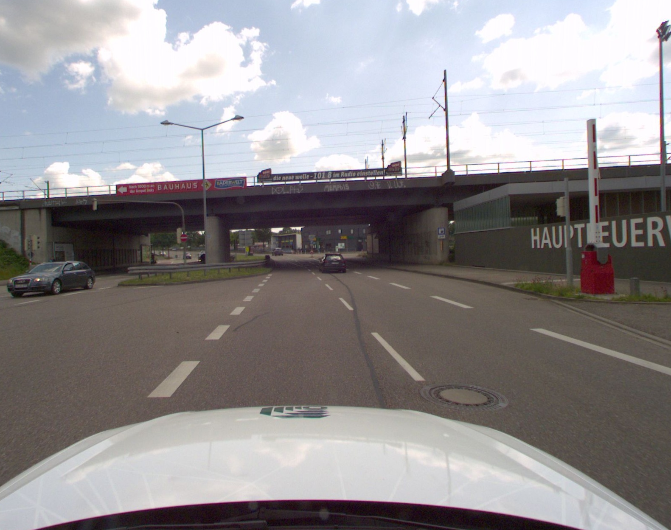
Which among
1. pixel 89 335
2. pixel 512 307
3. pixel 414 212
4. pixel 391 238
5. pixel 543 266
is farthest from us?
pixel 391 238

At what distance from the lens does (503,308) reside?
1144 centimetres

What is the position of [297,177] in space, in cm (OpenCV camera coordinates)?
(-333, -724, 3404)

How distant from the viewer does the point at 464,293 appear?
1517 cm

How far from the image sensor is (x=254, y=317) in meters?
9.93

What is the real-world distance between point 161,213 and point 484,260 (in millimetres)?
27596

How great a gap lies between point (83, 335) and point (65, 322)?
7.20 ft

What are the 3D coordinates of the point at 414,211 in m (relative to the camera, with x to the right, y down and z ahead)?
(7.78, -5.45, 43.19)

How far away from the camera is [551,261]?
70.5ft

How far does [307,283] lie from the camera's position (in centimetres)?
2127

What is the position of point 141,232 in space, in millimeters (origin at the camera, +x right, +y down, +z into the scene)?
(-28027, -4636, 56212)

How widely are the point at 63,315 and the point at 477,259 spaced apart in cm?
2557

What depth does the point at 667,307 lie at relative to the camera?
10423 millimetres

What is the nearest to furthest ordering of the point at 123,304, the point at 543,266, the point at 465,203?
the point at 123,304 → the point at 543,266 → the point at 465,203

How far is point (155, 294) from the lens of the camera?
15774 millimetres

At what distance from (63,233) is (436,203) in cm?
3570

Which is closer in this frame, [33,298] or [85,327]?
[85,327]

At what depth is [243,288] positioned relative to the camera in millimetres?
18526

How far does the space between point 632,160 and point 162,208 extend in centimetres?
3866

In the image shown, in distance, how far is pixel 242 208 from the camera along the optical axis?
3657 centimetres

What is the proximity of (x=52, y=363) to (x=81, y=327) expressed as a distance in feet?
10.4

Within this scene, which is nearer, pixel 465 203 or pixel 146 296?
pixel 146 296

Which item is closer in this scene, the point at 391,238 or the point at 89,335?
the point at 89,335
